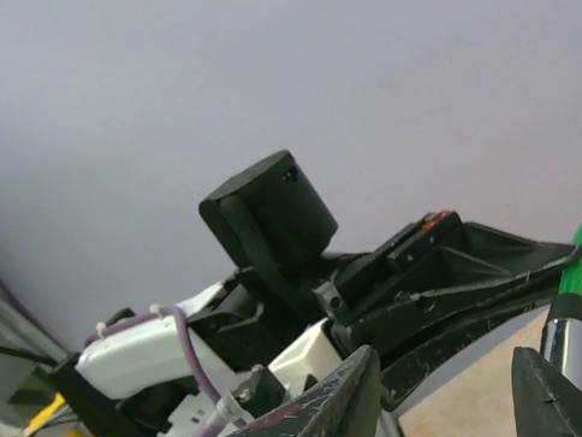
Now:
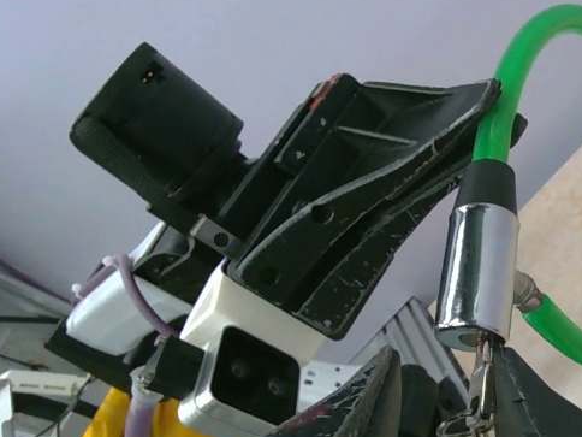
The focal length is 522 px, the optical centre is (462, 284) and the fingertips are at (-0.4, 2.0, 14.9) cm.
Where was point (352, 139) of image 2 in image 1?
[450, 257]
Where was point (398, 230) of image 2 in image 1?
[474, 332]
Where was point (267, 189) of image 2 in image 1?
[372, 277]
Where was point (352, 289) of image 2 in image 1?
[421, 370]
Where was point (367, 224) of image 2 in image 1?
[451, 321]
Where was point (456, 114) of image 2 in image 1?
[546, 260]
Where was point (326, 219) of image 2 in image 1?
[426, 309]
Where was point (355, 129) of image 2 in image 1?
[457, 251]
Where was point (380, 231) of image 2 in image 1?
[460, 329]
